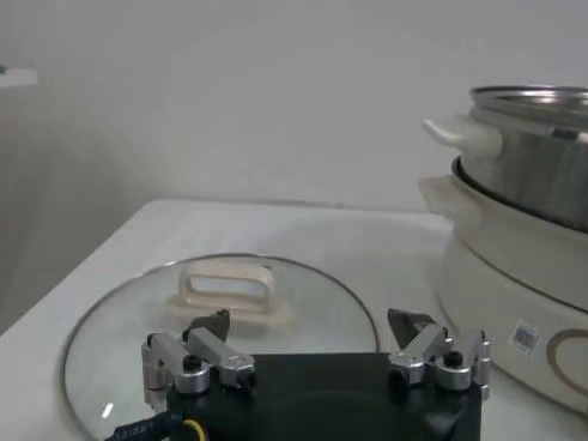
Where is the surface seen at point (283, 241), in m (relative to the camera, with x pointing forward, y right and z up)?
(0.548, -0.015, -0.029)

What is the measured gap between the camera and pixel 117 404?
0.959 feet

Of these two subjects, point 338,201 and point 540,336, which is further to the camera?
point 338,201

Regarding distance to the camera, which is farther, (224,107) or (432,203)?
(224,107)

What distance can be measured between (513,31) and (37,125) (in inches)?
29.20

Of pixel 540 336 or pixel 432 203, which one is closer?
pixel 540 336

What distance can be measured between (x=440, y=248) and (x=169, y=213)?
1.343 ft

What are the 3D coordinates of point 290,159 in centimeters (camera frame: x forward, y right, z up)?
(64.4, -0.6, 9.8)

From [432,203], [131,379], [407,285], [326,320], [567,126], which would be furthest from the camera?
[407,285]

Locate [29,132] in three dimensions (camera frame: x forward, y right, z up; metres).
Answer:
(0.645, -0.441, 0.146)

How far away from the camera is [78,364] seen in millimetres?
324

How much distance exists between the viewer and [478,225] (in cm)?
32.8

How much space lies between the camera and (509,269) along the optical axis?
1.004ft

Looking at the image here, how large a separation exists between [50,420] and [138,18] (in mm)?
529

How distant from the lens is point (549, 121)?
25.9 centimetres

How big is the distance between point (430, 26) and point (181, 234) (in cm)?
45.6

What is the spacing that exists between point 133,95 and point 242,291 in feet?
1.361

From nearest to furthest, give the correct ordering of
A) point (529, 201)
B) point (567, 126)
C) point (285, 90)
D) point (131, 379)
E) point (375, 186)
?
1. point (567, 126)
2. point (529, 201)
3. point (131, 379)
4. point (285, 90)
5. point (375, 186)

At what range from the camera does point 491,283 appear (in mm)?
321

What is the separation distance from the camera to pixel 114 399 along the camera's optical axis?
297 mm

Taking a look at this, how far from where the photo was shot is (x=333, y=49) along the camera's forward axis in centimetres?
57.4

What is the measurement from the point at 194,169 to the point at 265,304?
374mm

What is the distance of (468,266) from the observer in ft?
1.144
